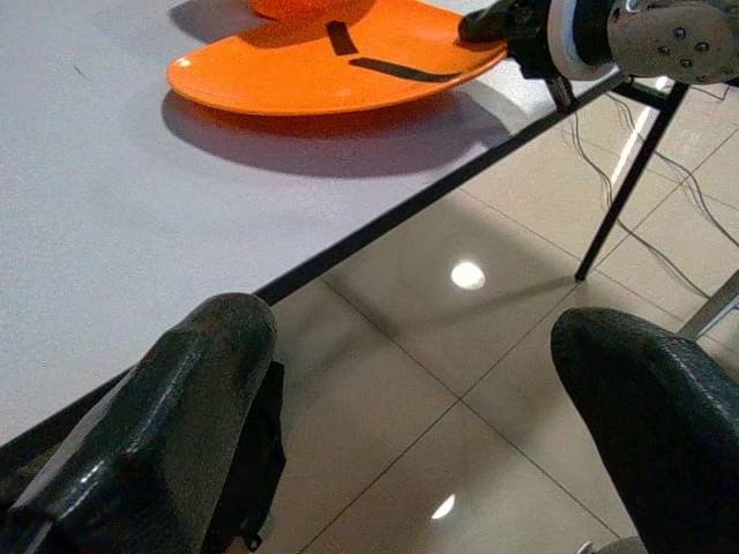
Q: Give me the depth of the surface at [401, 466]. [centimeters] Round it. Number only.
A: 83
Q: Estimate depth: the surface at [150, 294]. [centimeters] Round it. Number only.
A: 20
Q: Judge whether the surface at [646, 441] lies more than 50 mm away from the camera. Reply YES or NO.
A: YES
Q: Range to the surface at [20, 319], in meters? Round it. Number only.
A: 0.19
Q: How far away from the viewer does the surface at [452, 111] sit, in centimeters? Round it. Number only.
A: 31
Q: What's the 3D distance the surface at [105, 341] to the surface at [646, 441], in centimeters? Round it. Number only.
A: 19
